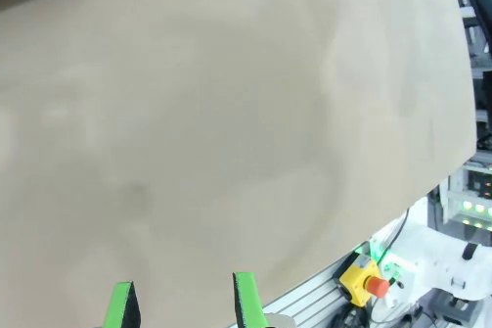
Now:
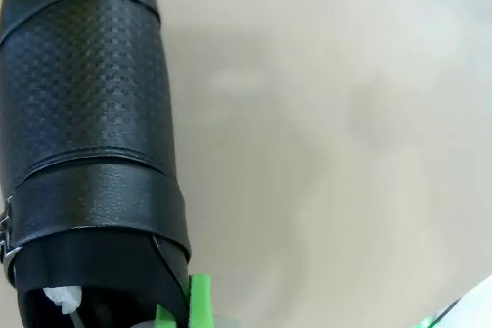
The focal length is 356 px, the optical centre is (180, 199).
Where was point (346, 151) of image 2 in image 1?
[361, 112]
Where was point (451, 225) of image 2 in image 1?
[403, 158]
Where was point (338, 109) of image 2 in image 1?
[358, 92]
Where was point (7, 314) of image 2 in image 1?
[207, 202]
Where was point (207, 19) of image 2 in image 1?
[316, 44]
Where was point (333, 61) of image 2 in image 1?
[356, 70]
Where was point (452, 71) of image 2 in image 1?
[400, 79]
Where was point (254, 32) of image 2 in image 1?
[331, 54]
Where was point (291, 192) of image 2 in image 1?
[343, 130]
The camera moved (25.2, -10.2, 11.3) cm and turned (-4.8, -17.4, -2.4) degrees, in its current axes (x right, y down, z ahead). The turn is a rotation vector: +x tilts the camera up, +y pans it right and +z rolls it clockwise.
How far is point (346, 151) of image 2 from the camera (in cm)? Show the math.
Same point in image 1: (361, 112)
Lens distortion: too large to triangulate
Depth by eye ≈ 20.3 cm
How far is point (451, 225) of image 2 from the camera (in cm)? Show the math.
Same point in image 1: (403, 158)
Lens distortion: too large to triangulate
Depth by eye ≈ 22.9 cm
